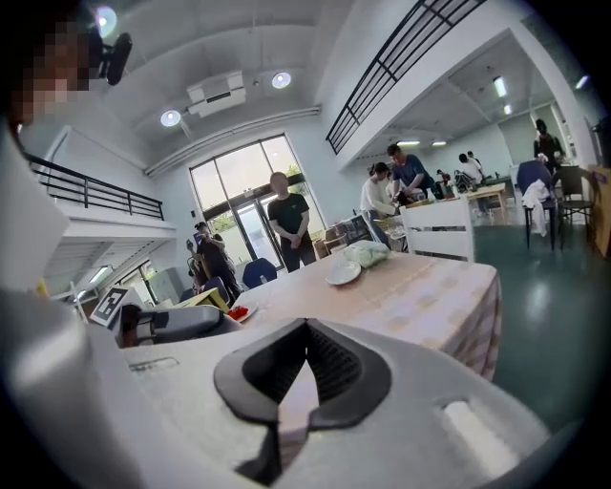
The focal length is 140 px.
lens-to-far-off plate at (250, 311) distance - 0.4 m
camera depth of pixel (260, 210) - 4.3 m
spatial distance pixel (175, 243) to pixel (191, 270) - 1.0 m
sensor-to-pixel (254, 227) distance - 4.2 m
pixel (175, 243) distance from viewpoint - 3.4 m
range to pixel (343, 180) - 4.6 m
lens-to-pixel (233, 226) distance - 4.1 m
